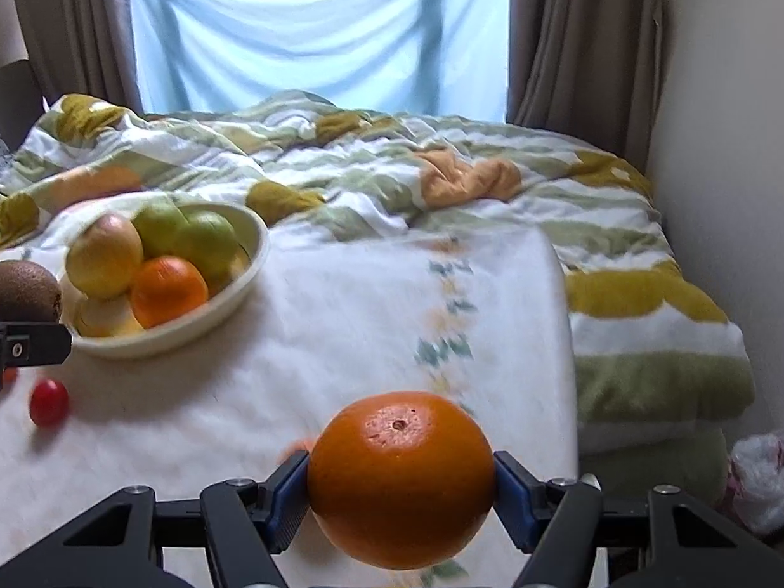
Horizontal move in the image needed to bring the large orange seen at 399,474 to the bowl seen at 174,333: left.
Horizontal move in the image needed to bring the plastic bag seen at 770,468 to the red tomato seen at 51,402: left.
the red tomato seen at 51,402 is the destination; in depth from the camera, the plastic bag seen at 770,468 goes closer
